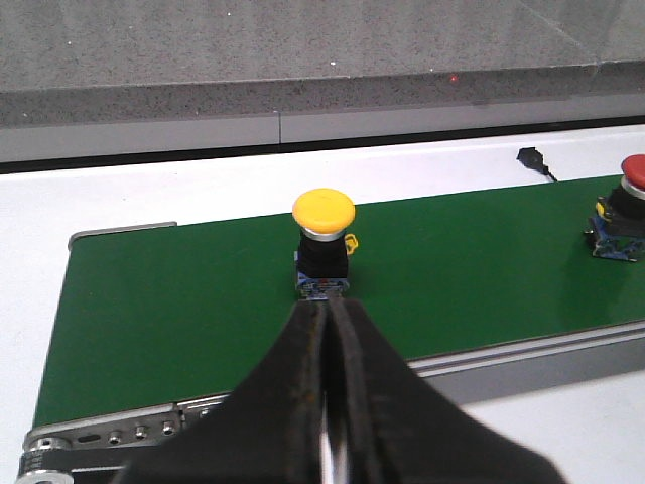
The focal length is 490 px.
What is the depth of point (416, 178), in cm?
55.5
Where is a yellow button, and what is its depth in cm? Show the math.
Location: (324, 211)
Edges: (292, 211), (355, 211)
Apparent span = 355 - 292 = 63 px
Actual span ≈ 3.8 cm
Depth = focal length · actual span / apparent span = 490 · 3.8 / 63 = 29.6 cm
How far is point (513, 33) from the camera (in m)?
0.63
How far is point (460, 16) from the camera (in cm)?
66.6
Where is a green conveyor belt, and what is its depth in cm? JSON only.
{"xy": [171, 312], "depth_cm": 32.8}
